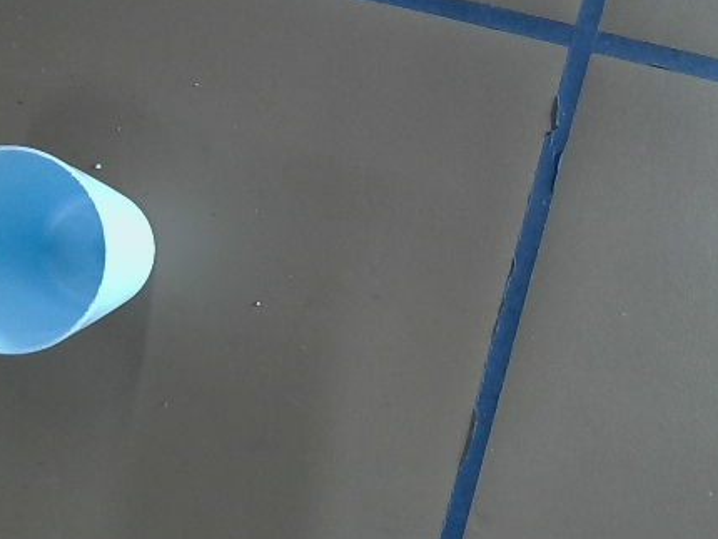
[INFO] the point at (144, 337) camera depth (centimeters): 37
[INFO] the point at (136, 498) camera depth (centimeters): 37
[INFO] the point at (303, 499) camera depth (centimeters): 36
[INFO] the point at (693, 166) camera depth (centimeters): 35
